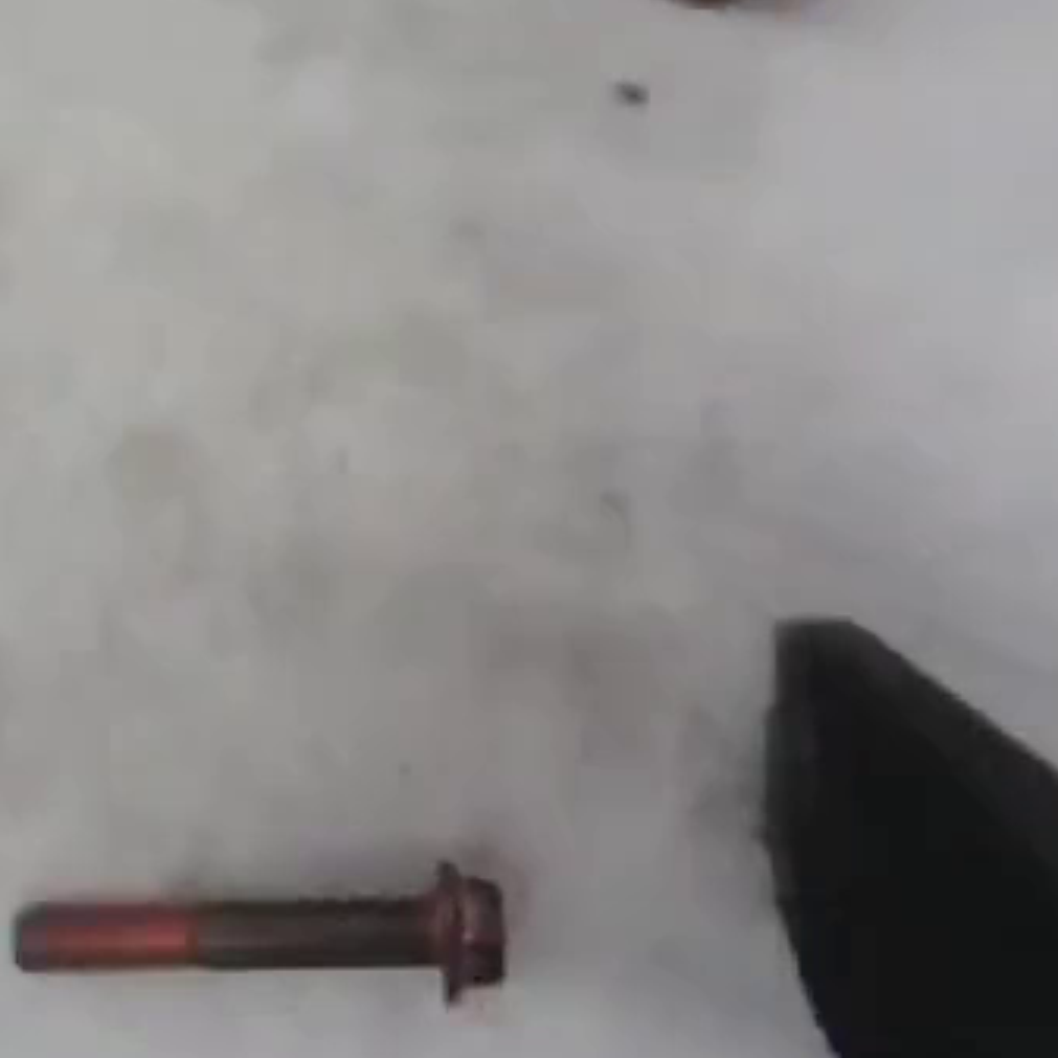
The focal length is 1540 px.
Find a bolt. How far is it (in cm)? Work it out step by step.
Pixel: (259, 927)
Endpoints: (14, 932), (503, 932)
Size in the image = 503 − 14 = 489 px
Real size ≈ 7.7 cm
Distance from the camera = focal length × real size ÷ size in the image = 1540 × 7.7 ÷ 489 = 24.2 cm
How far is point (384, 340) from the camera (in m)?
0.254
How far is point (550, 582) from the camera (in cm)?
25.4
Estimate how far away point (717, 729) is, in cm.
25.5
